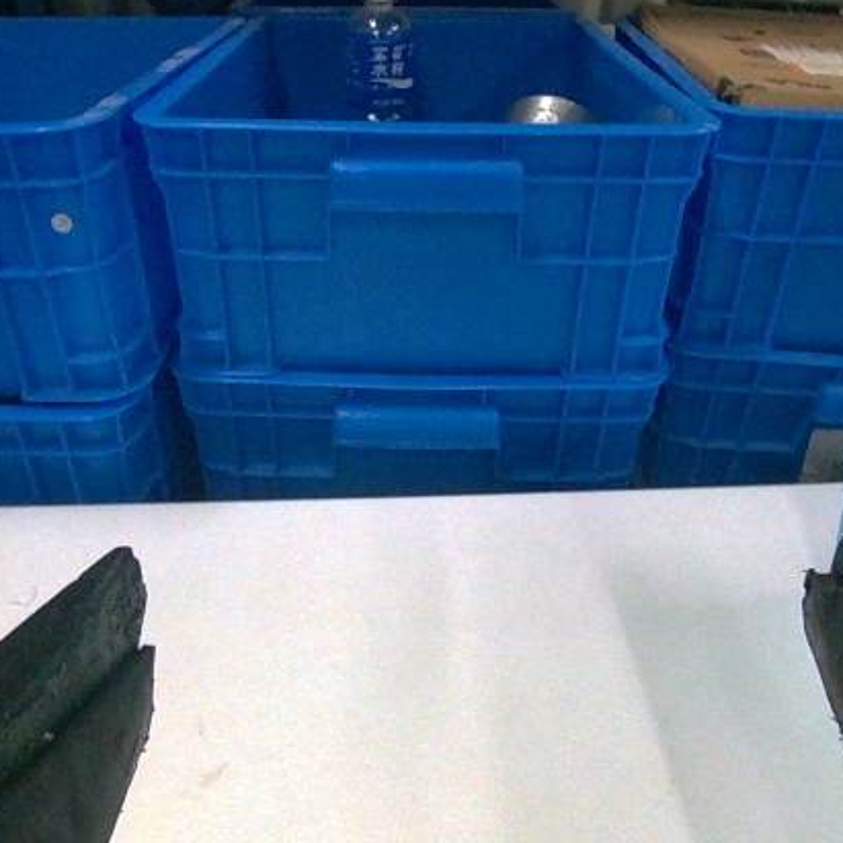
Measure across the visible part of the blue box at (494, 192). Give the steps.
Physical size ~ 29.2 cm
Edges: (164, 191), (687, 194)
Size in the image = sqrt((687 - 164)**2 + (194 - 191)**2) = 523 px
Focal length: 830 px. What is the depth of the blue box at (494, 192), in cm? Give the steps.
Distance = focal length * physical size / size in the image = 830 * 29.2 / 523 = 46.3 cm
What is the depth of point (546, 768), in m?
0.349
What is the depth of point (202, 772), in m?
0.347
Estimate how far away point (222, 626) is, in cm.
41.7
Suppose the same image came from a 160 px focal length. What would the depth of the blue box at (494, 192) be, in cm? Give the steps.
Distance = focal length * physical size / size in the image = 160 * 29.2 / 523 = 8.9 cm
